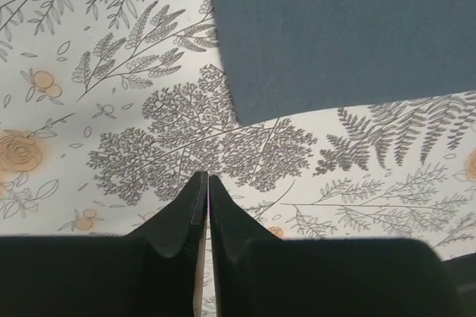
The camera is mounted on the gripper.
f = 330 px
Prompt: Right or left: which way to slide the gripper toward the blue cloth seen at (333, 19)?
Response: right

